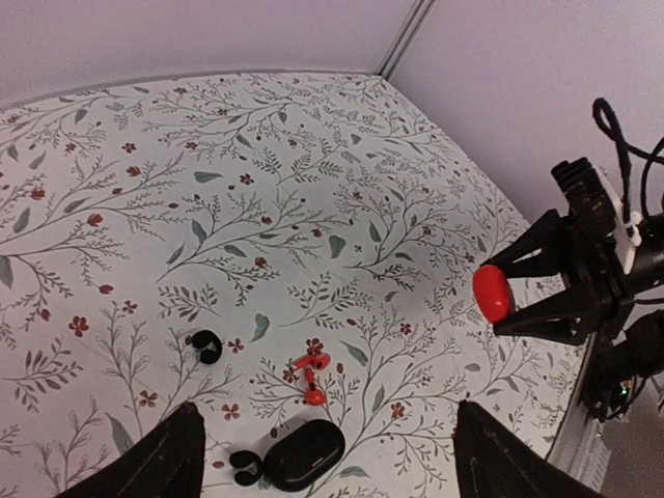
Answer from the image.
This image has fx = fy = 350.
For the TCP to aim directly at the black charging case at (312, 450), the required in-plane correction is 0.012 m left and 0.139 m down.
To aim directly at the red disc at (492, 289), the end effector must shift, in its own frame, down.
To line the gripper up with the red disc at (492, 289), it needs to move 0.115 m right.
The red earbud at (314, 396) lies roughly 0.179 m from the fingertips.
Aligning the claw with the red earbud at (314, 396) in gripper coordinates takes 0.012 m left and 0.132 m down.
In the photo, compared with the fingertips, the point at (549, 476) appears lower.
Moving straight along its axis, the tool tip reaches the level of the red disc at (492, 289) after 0.133 m.
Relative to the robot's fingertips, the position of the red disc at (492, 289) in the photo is higher.
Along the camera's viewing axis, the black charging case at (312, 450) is 0.220 m out.
